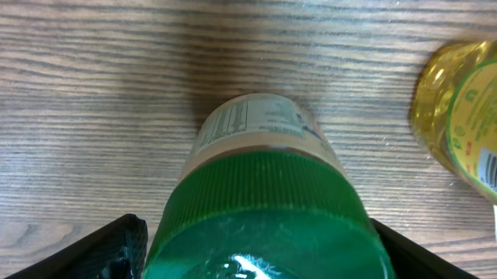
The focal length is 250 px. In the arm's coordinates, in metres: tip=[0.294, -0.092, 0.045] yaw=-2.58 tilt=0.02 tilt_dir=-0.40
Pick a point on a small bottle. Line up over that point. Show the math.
Small bottle: pixel (454, 103)
Spot straight below the gripper: (249, 158)
Gap right in the picture ≈ 0.085 m
Gap up in the picture ≈ 0.042 m
Picture right, in the arm's axes = (cos(yaw), sin(yaw)) = (cos(-2.58), sin(-2.58)) = (-0.846, -0.533)
Picture up, in the arm's axes = (-sin(yaw), cos(yaw)) = (0.533, -0.846)
Move = gap right * picture right + gap up * picture up = 0.085 * (-0.846, -0.533) + 0.042 * (0.533, -0.846) = (-0.050, -0.081) m
New position = tip + move = (0.294, -0.092) + (-0.050, -0.081) = (0.244, -0.173) m
Length of the move = sqrt((-0.050)^2 + (-0.081)^2) = 0.095 m
Lined up before moving (within 0.02 m)? 0.095 >= 0.02, so no
